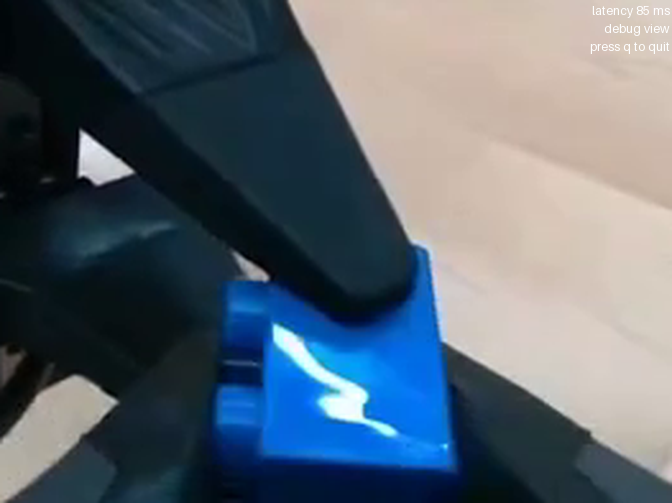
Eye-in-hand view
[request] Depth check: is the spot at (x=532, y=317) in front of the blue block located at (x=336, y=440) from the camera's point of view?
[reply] no
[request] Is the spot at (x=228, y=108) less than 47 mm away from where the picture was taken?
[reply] no
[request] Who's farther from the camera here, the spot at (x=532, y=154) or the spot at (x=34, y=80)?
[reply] The spot at (x=532, y=154), it's more distant.
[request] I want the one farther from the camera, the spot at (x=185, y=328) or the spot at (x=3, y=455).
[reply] Farther: the spot at (x=3, y=455)
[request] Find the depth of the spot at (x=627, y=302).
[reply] Somewhere near 303 mm.
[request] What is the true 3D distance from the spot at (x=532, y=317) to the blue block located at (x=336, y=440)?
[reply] Around 240 mm.
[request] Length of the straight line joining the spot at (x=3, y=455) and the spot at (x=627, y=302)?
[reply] I'd say 258 mm.
